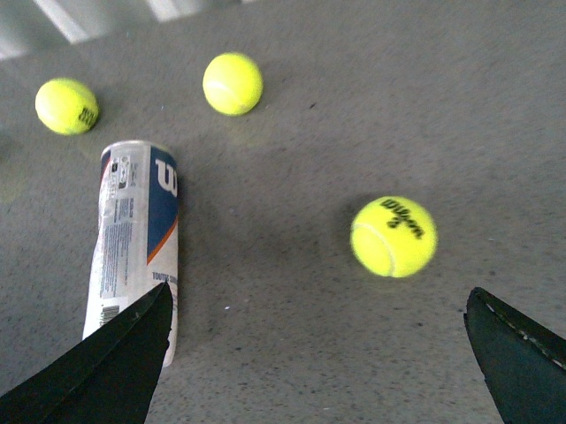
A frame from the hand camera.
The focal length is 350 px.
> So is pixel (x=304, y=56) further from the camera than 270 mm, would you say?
yes
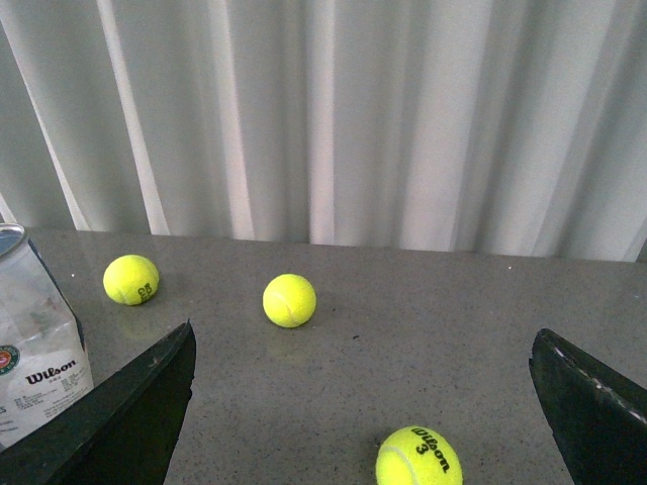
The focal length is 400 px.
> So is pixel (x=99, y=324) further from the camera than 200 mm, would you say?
yes
